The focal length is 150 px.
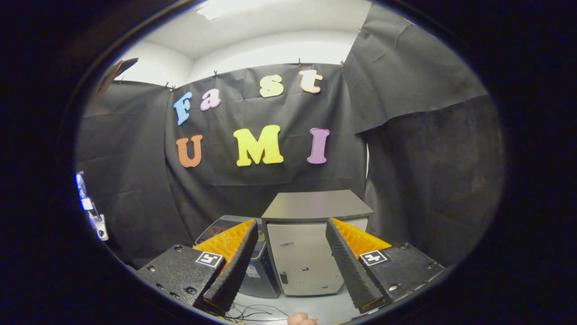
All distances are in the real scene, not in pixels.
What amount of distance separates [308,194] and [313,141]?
1.634ft

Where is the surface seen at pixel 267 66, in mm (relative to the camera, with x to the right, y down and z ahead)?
(-236, -1037, 1022)

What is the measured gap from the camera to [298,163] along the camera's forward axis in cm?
107.3

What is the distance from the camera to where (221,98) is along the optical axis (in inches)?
41.38

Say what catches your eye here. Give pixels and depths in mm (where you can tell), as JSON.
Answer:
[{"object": "taller grey cabinet", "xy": [306, 257], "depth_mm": 471}, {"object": "pale floor", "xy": [325, 309]}, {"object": "small white-and-blue fitting", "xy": [93, 212]}, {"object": "dark top-loading washing machine", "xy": [263, 275]}]

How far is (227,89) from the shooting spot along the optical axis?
1.04 m

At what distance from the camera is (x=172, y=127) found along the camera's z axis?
107.8 cm

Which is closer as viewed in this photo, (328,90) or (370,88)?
(370,88)

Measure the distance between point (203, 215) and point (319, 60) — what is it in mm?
2057

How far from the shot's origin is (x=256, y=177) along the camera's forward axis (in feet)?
3.58

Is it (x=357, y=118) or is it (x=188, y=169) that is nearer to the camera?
(x=357, y=118)

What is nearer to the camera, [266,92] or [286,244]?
[286,244]

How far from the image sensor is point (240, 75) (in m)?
1.03

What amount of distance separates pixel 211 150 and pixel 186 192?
568mm

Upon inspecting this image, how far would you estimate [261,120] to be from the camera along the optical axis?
1.05 m

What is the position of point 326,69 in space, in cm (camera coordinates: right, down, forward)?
(30.5, -98.7, 102.2)

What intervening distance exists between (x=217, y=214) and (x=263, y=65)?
1656 mm

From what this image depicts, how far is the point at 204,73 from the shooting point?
1027 millimetres
